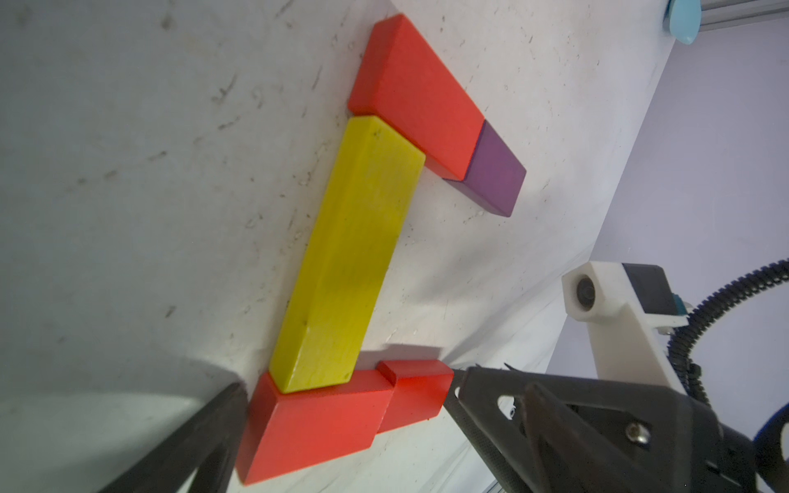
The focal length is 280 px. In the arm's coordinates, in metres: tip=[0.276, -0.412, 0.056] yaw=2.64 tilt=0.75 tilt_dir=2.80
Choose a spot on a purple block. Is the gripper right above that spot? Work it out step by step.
Purple block: pixel (495, 174)
Spot straight below the gripper: (352, 364)
Error right in the picture: about 0.092 m
Error up in the picture: about 0.061 m
Picture right, in the arm's axes = (cos(yaw), sin(yaw)) = (cos(2.64), sin(2.64)) = (-0.877, 0.481)
Picture up, in the arm's axes = (-sin(yaw), cos(yaw)) = (-0.481, -0.877)
Move = error right * picture right + error up * picture up = 0.092 * (-0.877, 0.481) + 0.061 * (-0.481, -0.877) = (-0.110, -0.009) m
New position = tip + move = (0.276, -0.412) + (-0.110, -0.009) = (0.166, -0.421) m
Distance to move = sqrt((-0.110)^2 + (-0.009)^2) = 0.110 m
Lined up (within 0.02 m)? 0.110 >= 0.02, so no
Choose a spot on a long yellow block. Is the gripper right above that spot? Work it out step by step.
Long yellow block: pixel (354, 247)
Spot straight below the gripper: (352, 364)
Error right in the picture: about 0.003 m
Error up in the picture: about 0.046 m
Picture right, in the arm's axes = (cos(yaw), sin(yaw)) = (cos(2.64), sin(2.64)) = (-0.877, 0.481)
Picture up, in the arm's axes = (-sin(yaw), cos(yaw)) = (-0.481, -0.877)
Move = error right * picture right + error up * picture up = 0.003 * (-0.877, 0.481) + 0.046 * (-0.481, -0.877) = (-0.025, -0.039) m
New position = tip + move = (0.276, -0.412) + (-0.025, -0.039) = (0.251, -0.451) m
Distance to move = sqrt((-0.025)^2 + (-0.039)^2) = 0.046 m
Lined up (within 0.02 m)? 0.046 >= 0.02, so no
